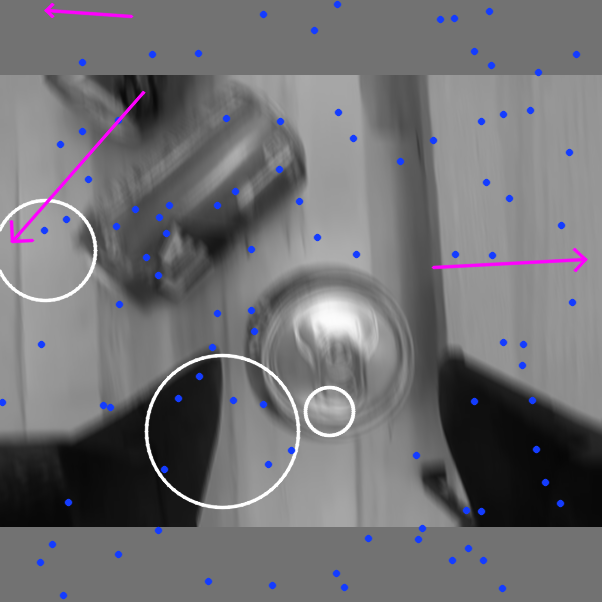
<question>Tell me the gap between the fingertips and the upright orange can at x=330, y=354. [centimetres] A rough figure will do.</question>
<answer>3 cm</answer>
